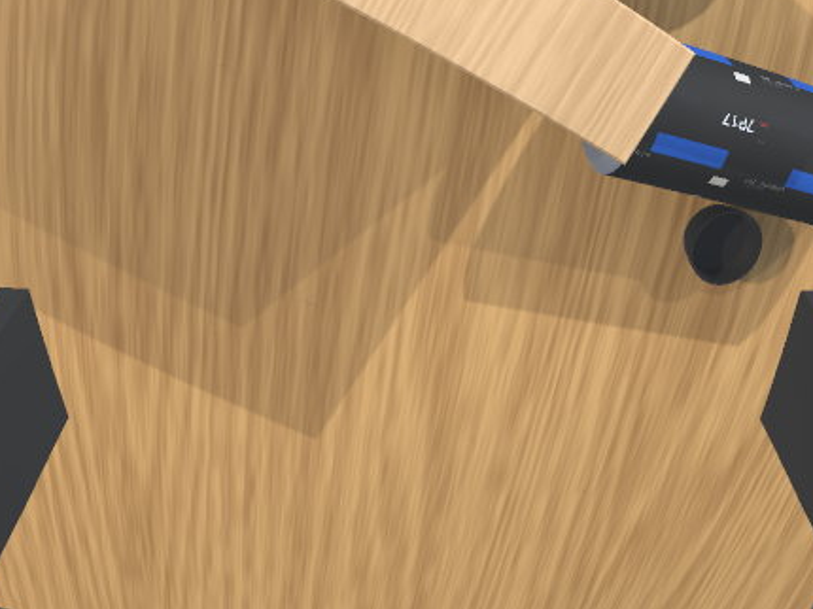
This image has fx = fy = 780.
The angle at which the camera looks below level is 62 degrees.
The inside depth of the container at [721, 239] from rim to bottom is 1 centimetre.
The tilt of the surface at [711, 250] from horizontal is 0 degrees.
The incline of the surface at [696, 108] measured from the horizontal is 18 degrees.
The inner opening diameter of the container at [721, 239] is 3 centimetres.
